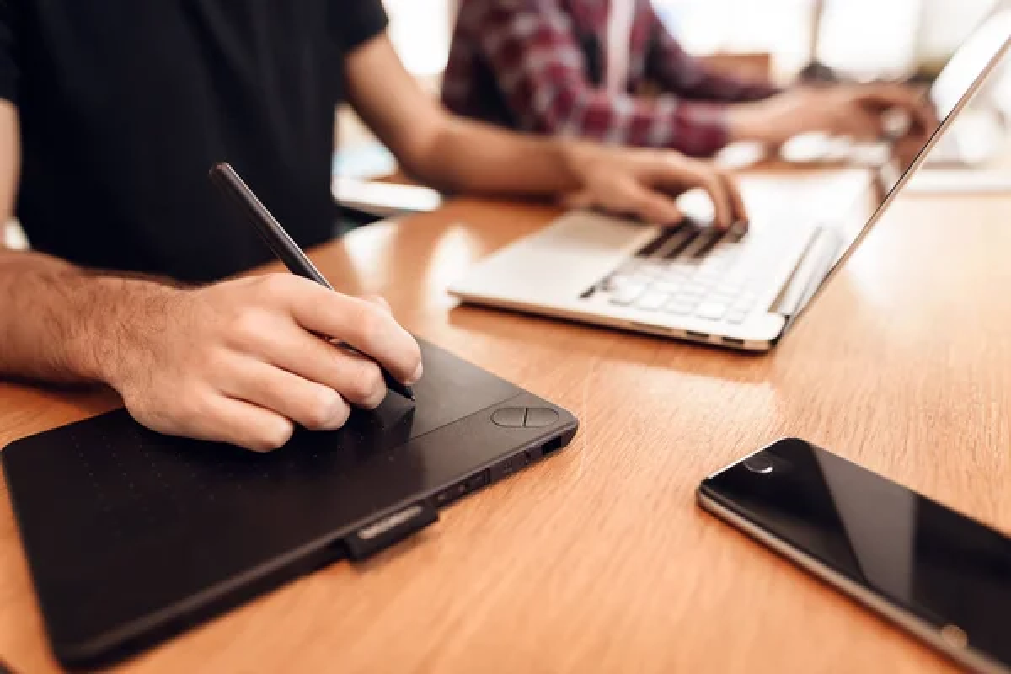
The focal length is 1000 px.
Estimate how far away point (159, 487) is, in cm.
36.6
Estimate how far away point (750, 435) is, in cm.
40.8
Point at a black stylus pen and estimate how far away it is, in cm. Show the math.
Position in the image: (280, 243)
Edge pixels: (216, 164), (408, 398)
Apparent size = sqrt((408 - 216)^2 + (398 - 164)^2) = 303 px
Actual size ≈ 12.5 cm
Distance from the camera = focal length * actual size / apparent size = 1000 * 12.5 / 303 = 41.3 cm
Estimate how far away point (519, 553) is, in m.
0.351
